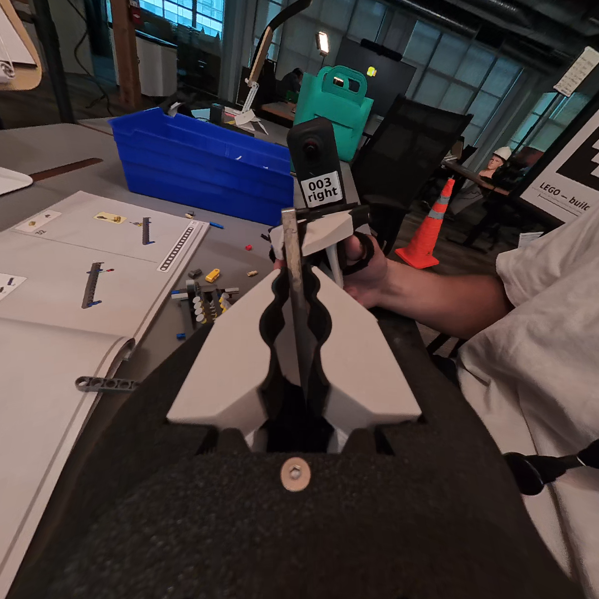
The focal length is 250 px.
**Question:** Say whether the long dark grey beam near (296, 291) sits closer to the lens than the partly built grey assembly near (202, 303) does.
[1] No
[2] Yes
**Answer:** 2

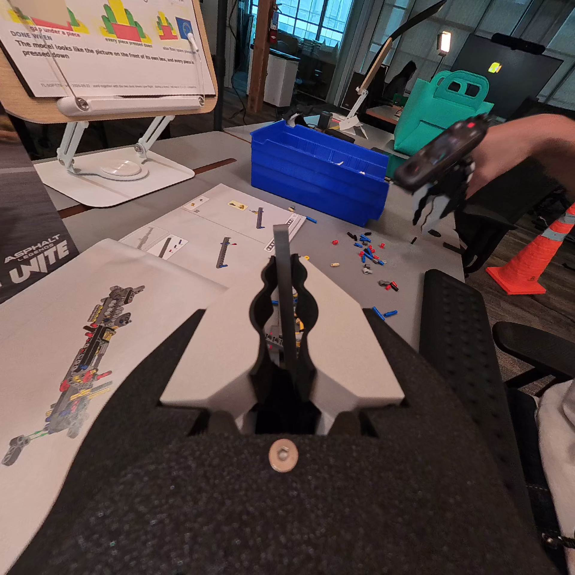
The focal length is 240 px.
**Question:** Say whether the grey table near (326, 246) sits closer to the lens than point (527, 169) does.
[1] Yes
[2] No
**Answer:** 1

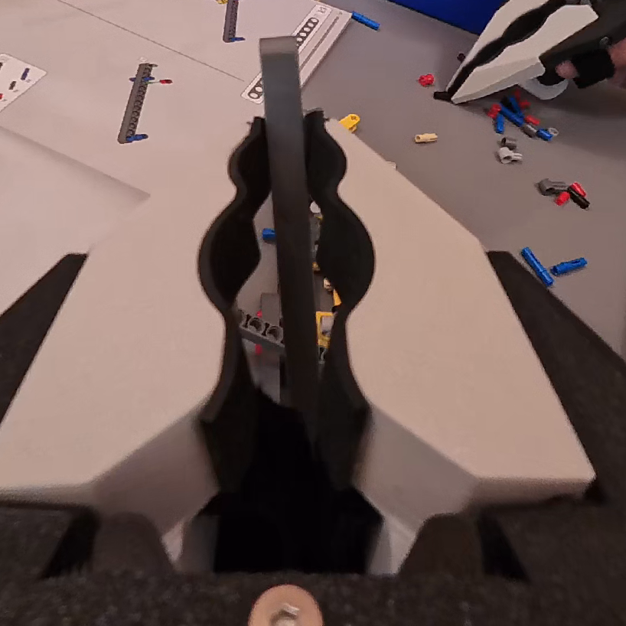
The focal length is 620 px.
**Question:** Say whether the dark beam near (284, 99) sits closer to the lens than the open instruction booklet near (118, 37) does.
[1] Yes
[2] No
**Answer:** 1

